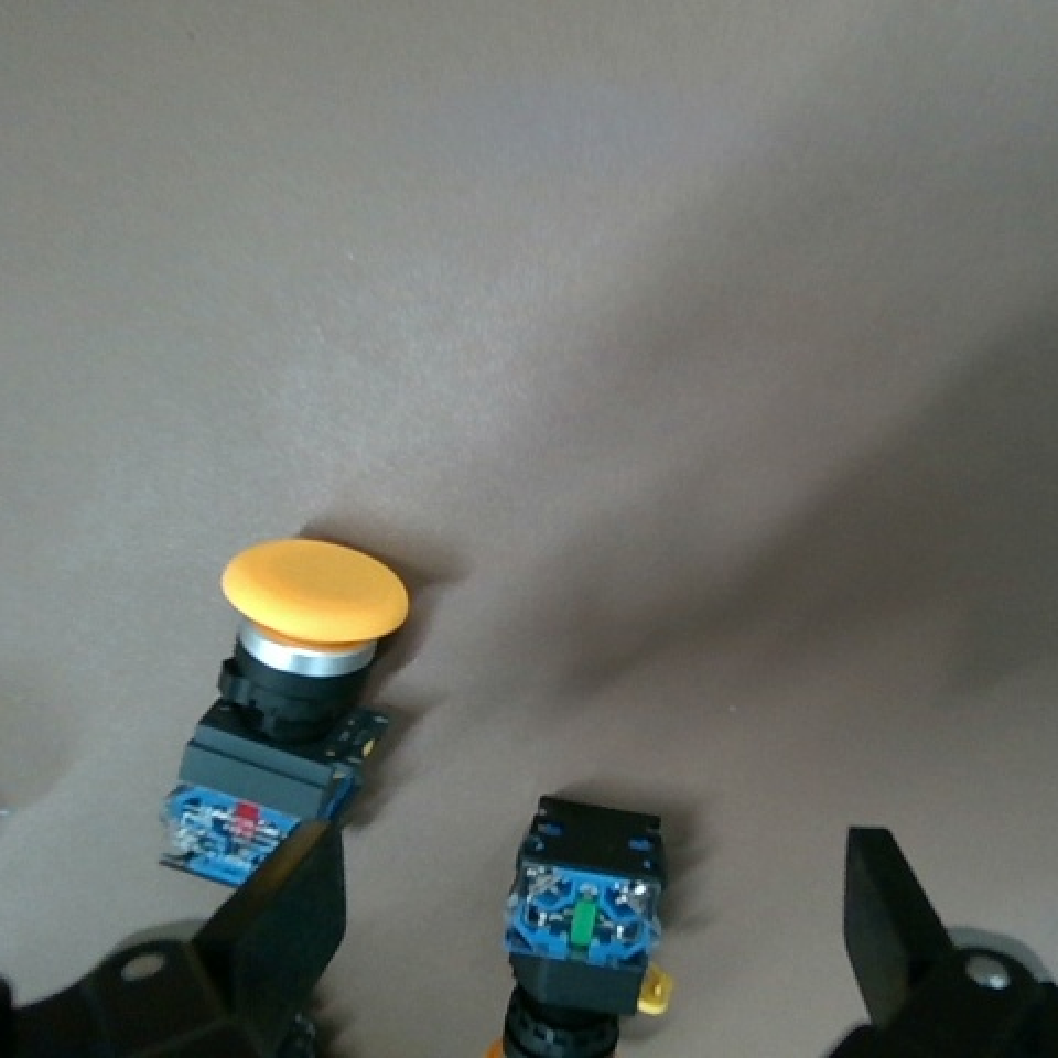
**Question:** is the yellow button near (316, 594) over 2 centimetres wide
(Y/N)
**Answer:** Y.

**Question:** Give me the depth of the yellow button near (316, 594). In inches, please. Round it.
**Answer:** 7 inches.

